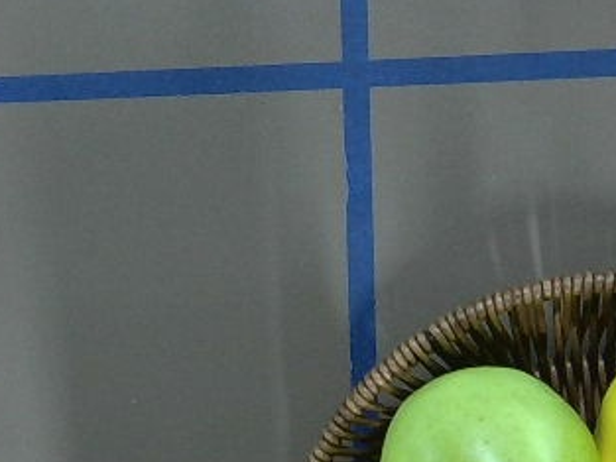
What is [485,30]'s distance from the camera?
1.086 feet

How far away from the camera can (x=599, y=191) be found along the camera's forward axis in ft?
1.089

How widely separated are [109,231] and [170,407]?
2.85 inches

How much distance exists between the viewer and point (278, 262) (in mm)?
346

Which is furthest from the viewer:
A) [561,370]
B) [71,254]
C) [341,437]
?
[71,254]

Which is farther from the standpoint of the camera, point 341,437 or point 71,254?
point 71,254

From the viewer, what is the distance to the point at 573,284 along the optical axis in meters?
0.294

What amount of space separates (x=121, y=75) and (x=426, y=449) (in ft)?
0.585

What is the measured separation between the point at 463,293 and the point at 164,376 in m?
0.119

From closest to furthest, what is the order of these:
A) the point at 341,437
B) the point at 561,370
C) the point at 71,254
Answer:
the point at 341,437 → the point at 561,370 → the point at 71,254

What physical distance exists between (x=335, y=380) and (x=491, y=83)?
4.96 inches

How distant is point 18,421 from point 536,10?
0.253 m

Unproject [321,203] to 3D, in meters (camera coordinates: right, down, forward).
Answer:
(0.005, -0.010, 0.342)

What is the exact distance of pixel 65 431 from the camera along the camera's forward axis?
1.178ft

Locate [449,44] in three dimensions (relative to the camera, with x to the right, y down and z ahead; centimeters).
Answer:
(5.2, -6.9, 33.3)

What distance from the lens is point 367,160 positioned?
0.339 metres

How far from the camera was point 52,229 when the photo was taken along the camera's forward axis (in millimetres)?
353

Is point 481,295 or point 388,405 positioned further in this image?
point 481,295

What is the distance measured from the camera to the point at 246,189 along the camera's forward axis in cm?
34.4

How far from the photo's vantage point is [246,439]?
1.156 feet

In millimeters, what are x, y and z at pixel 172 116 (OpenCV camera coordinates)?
(-52, -44, 345)

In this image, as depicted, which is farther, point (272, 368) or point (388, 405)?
point (272, 368)

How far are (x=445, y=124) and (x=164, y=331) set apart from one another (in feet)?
0.437
